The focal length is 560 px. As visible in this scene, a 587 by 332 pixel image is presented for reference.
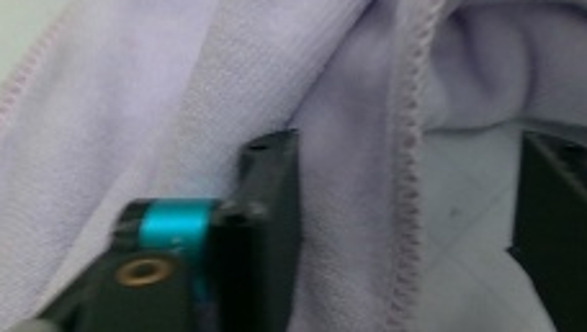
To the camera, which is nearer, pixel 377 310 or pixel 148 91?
pixel 377 310

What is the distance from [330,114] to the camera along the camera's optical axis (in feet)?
0.381

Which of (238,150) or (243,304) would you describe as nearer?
(243,304)

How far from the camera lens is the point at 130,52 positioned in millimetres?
149

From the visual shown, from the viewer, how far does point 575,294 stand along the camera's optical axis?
0.248ft

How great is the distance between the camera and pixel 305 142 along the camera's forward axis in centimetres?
11.5

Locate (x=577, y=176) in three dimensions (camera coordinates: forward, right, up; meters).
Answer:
(0.080, 0.043, -0.002)

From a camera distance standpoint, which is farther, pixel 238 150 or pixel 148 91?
pixel 148 91

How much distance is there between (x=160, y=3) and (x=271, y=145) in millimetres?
84

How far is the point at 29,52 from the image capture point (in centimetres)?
16.3

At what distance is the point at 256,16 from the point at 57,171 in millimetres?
51

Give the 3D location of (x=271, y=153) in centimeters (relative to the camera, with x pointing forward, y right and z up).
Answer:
(9.5, -0.3, 0.2)

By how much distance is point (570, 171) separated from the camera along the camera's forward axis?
0.265 ft

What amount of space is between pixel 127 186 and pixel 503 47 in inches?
3.23

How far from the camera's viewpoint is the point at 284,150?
0.095 metres

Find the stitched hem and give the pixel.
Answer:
(402, 99)

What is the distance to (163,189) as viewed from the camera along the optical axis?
10.0 cm
